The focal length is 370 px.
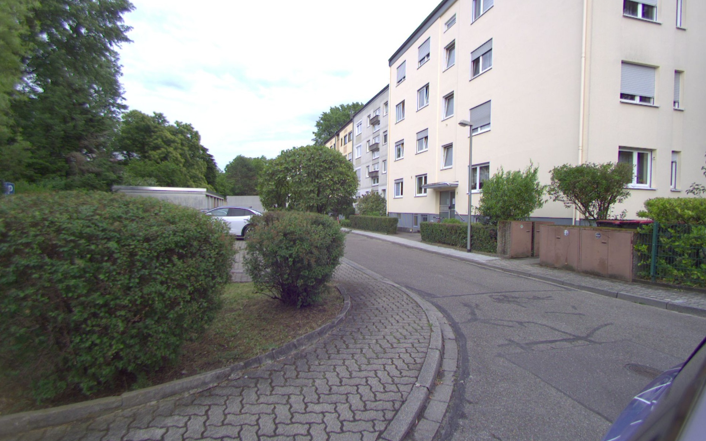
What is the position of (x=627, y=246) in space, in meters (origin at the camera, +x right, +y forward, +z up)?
(5.85, 7.93, -0.52)

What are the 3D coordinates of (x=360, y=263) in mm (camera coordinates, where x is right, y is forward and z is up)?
(211, 10399, -1169)

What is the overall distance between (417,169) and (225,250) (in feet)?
72.9

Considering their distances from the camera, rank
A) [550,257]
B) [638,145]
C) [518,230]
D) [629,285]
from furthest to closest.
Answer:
1. [638,145]
2. [518,230]
3. [550,257]
4. [629,285]

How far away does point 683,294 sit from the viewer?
6690mm

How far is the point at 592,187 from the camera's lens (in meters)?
9.01

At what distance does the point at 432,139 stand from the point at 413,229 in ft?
17.7

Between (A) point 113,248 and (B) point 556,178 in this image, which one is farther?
(B) point 556,178

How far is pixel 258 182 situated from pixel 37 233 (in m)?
4.64

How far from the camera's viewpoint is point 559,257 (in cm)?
960

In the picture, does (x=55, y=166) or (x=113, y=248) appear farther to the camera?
(x=55, y=166)

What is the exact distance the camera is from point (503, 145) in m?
16.2

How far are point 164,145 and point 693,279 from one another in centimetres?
5149

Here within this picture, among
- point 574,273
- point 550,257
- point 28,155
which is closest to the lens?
point 574,273

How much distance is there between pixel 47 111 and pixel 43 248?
2245cm

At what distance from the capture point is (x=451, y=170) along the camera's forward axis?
20.4 meters

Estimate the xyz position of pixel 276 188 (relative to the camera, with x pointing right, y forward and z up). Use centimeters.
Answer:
(-136, 649, 54)

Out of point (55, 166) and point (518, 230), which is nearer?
point (518, 230)

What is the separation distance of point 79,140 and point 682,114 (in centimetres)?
2737

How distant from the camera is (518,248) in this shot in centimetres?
1145

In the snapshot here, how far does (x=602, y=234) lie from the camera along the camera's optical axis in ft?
27.7

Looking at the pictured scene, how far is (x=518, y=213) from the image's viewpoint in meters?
12.1

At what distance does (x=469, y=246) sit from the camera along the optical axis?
43.5ft
